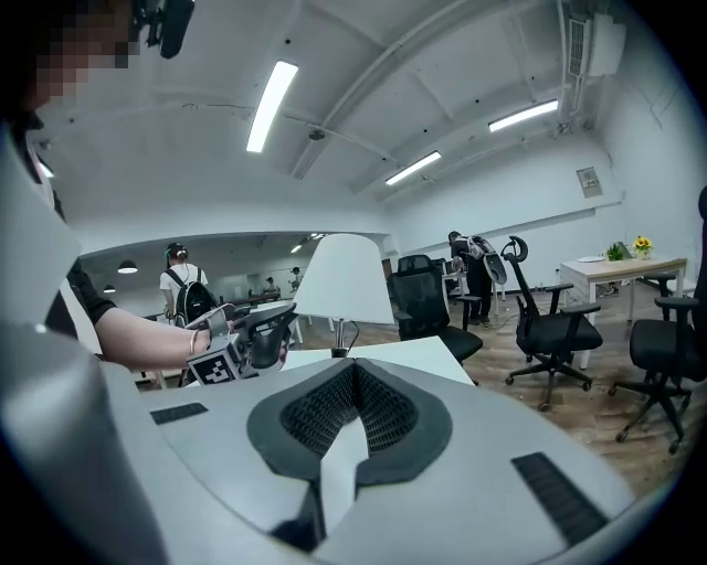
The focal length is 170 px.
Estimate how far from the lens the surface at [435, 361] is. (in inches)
17.4
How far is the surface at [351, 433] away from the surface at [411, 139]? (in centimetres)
401.5
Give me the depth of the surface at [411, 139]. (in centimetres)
265.1
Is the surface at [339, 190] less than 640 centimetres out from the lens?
yes
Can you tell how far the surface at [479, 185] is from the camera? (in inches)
115.4
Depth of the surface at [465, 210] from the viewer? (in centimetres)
333.1
